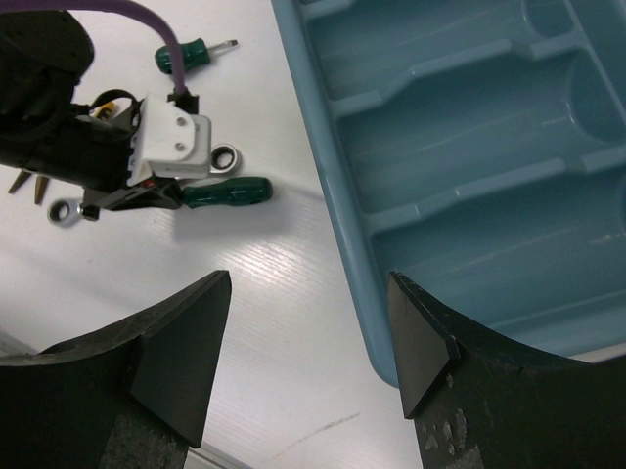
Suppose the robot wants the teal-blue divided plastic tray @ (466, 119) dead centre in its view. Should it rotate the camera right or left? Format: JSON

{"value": "right"}

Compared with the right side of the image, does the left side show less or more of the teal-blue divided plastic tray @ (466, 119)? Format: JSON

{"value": "less"}

